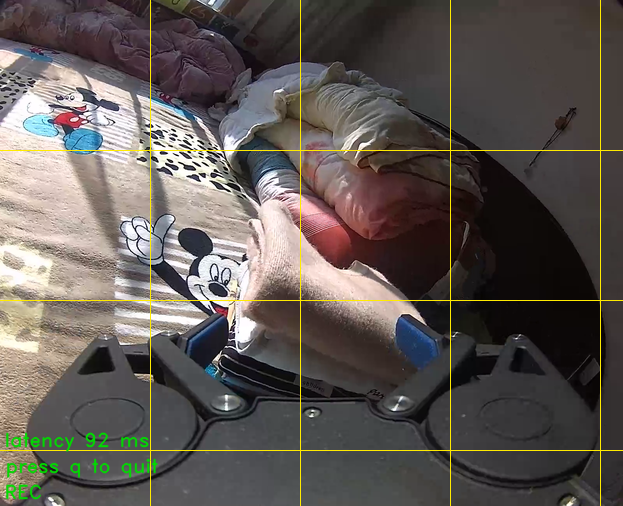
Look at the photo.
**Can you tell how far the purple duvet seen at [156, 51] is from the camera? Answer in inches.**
About 34.9 inches

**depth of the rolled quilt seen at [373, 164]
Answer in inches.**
About 20.8 inches

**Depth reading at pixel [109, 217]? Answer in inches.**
About 13.1 inches

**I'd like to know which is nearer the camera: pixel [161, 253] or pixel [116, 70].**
Pixel [161, 253]

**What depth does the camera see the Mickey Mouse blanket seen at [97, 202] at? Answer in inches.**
About 13.1 inches

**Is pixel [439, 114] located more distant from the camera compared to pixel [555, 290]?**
Yes

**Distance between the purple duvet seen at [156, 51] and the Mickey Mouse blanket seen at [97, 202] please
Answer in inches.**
About 40.5 inches

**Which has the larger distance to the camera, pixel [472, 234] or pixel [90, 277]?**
Pixel [472, 234]

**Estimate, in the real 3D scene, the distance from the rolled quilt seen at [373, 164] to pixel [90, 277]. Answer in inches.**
About 19.5 inches

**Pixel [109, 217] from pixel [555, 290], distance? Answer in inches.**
About 42.7 inches

